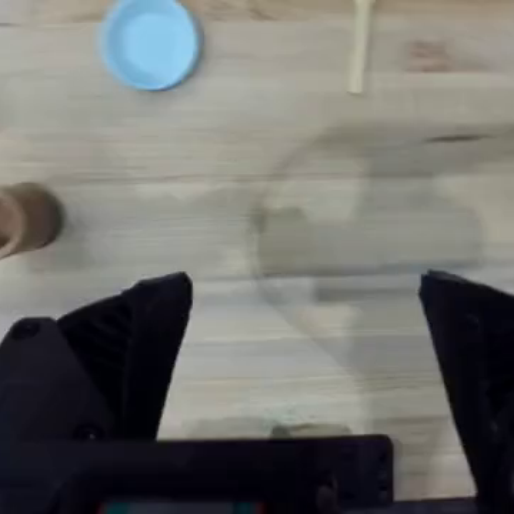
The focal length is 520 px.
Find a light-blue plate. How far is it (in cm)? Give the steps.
Position in the image: (150, 33)
Edges: (100, 44), (200, 44)
Apparent size = 200 - 100 = 100 px
True size ≈ 8.3 cm
Distance from the camera = focal length * true size / apparent size = 520 * 8.3 / 100 = 43.2 cm
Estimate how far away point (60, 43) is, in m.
0.444
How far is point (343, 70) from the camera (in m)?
0.454
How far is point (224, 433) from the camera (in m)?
0.494
